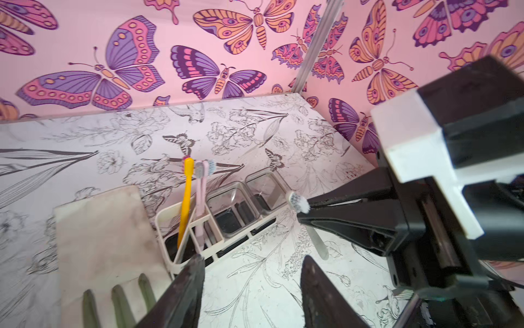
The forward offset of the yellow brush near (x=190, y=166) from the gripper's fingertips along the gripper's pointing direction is 14.9 cm.
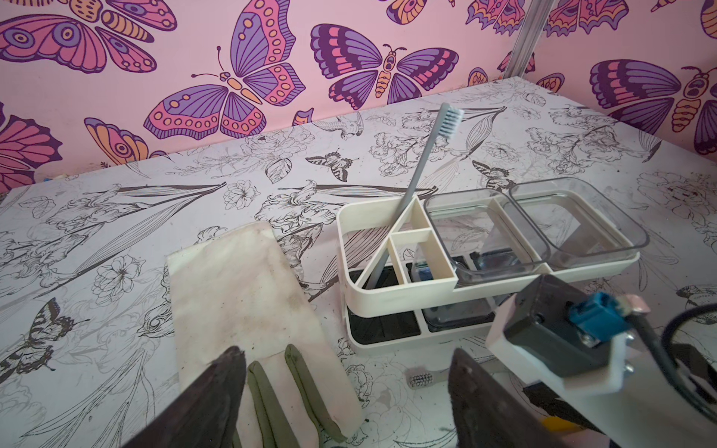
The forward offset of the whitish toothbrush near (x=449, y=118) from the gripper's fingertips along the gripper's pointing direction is 12.6 cm.
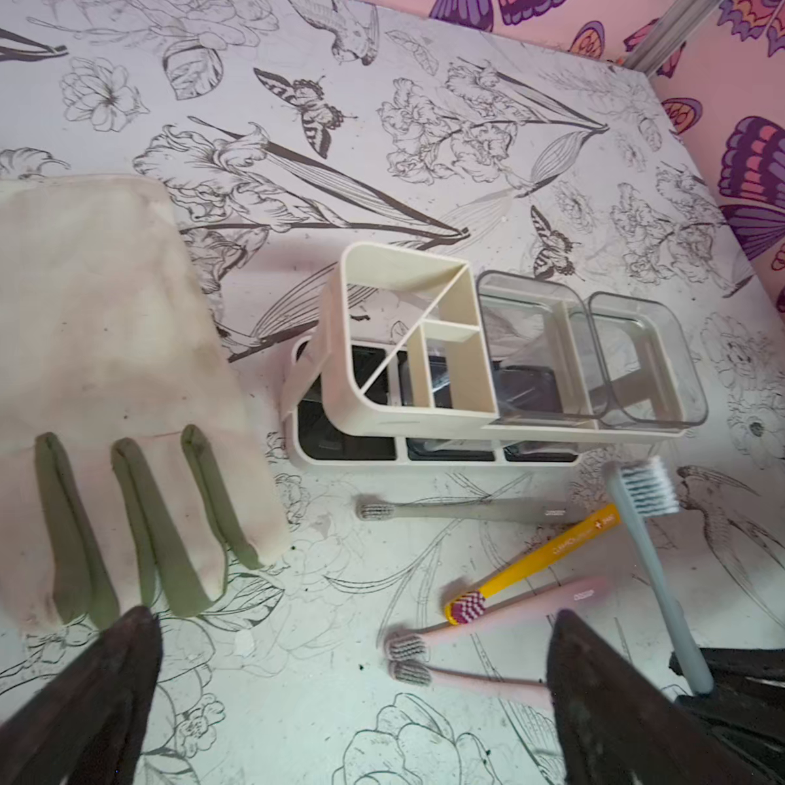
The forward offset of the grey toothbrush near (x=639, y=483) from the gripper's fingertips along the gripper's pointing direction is 4.8 cm.
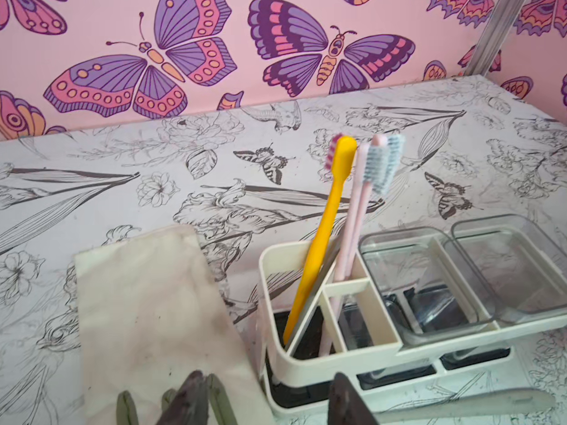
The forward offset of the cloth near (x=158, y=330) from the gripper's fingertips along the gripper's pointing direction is 13.9 cm.
